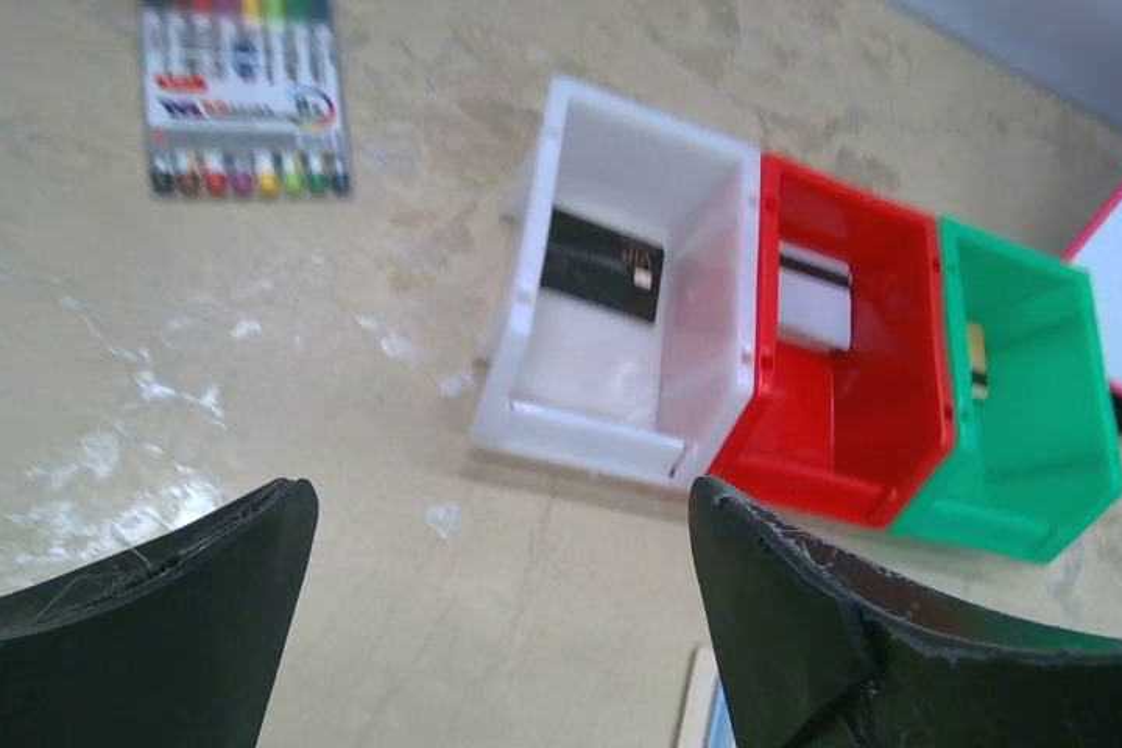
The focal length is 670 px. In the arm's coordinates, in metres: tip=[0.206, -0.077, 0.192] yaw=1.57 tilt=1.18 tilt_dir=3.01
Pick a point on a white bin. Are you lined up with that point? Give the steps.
White bin: pixel (617, 393)
Spot straight below the gripper: (395, 553)
Offset right in the picture: about 0.116 m
Offset up in the picture: about 0.091 m
Picture right, in the arm's axes = (cos(yaw), sin(yaw)) = (cos(1.57), sin(1.57)) = (0.001, 1.000)
Picture up, in the arm's axes = (-sin(yaw), cos(yaw)) = (-1.000, 0.001)
Move = offset right * picture right + offset up * picture up = 0.116 * (0.001, 1.000) + 0.091 * (-1.000, 0.001) = (-0.091, 0.116) m
New position = tip + move = (0.206, -0.077) + (-0.091, 0.116) = (0.115, 0.039) m
Distance to move = sqrt((-0.091)^2 + 0.116^2) = 0.147 m
Lined up (within 0.02 m)? 0.147 >= 0.02, so no
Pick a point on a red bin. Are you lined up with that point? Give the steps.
Red bin: pixel (842, 437)
Spot straight below the gripper: (395, 553)
Offset right in the picture: about 0.261 m
Offset up in the picture: about 0.075 m
Picture right, in the arm's axes = (cos(yaw), sin(yaw)) = (cos(1.57), sin(1.57)) = (0.001, 1.000)
Picture up, in the arm's axes = (-sin(yaw), cos(yaw)) = (-1.000, 0.001)
Move = offset right * picture right + offset up * picture up = 0.261 * (0.001, 1.000) + 0.075 * (-1.000, 0.001) = (-0.075, 0.261) m
New position = tip + move = (0.206, -0.077) + (-0.075, 0.261) = (0.131, 0.184) m
Distance to move = sqrt((-0.075)^2 + 0.261^2) = 0.272 m
Lined up (within 0.02 m)? 0.272 >= 0.02, so no
